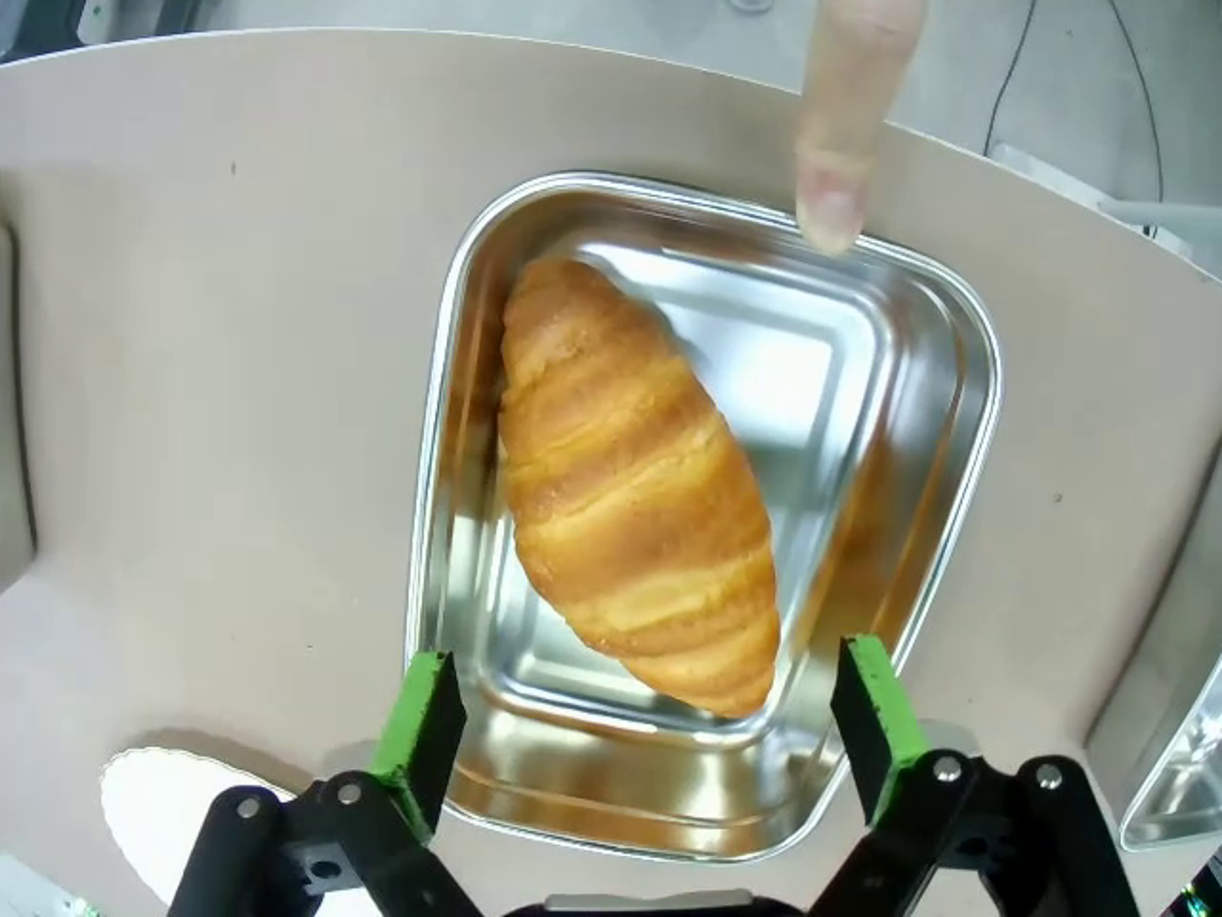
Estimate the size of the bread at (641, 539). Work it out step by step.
Actual span ≈ 11.7 cm
Edge pixels: (609, 281), (661, 692)
Span in the image = √((661 − 609)² + (692 − 281)²) = 414 px
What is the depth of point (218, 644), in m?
0.247
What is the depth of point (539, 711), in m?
0.237
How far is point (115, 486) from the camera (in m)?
0.227
